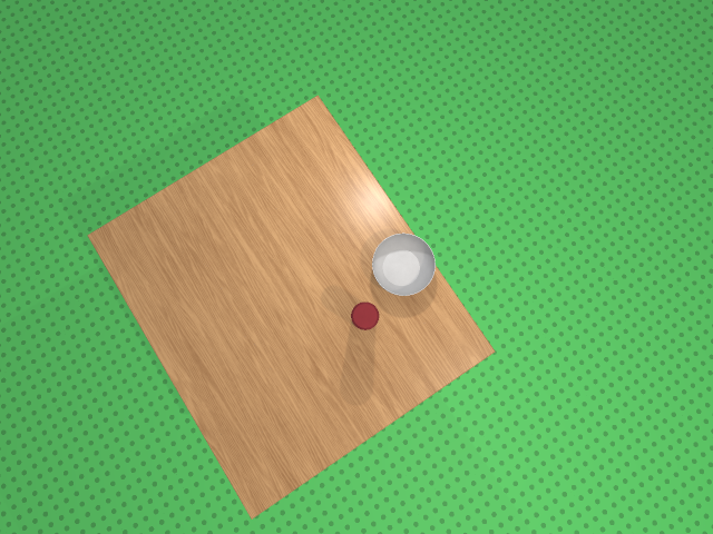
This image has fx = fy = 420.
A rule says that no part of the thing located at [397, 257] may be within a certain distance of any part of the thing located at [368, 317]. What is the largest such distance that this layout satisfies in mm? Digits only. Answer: 45
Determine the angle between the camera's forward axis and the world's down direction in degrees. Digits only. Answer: 8
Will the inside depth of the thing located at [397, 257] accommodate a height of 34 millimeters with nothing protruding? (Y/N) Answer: Y
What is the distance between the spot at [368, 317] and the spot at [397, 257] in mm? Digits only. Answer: 201
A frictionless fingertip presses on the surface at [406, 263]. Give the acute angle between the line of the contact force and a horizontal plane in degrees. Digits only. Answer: 90
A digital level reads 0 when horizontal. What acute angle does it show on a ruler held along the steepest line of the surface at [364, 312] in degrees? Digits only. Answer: 0
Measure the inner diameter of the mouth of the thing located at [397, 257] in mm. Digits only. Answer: 130
